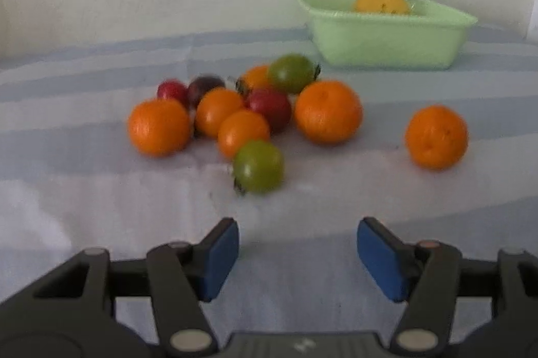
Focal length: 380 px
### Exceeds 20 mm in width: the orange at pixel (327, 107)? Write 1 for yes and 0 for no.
1

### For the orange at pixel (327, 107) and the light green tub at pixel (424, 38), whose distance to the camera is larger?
the light green tub

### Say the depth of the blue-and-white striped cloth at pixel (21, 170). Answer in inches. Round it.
8 in

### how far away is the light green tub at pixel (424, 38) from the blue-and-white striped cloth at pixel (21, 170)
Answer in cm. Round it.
34 cm

